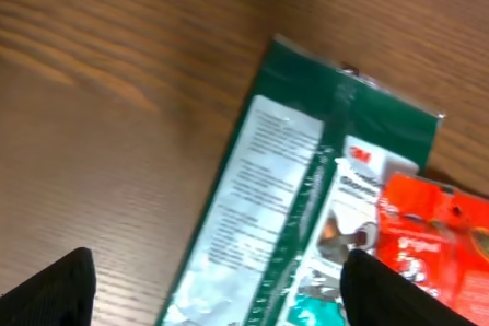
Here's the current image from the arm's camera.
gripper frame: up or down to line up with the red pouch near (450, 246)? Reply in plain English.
It's down in the gripper's frame.
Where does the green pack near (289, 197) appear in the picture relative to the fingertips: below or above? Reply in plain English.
In the picture, the green pack near (289, 197) is above the fingertips.
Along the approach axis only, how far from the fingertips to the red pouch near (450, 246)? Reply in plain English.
Roughly 4.1 inches.
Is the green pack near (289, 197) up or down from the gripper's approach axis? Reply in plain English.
Shift down.
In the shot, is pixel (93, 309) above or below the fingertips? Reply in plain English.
Pixel (93, 309) appears below the fingertips in the shot.
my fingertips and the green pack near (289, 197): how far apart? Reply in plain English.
About 6.0 inches from the green pack near (289, 197).
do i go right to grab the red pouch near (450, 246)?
Yes
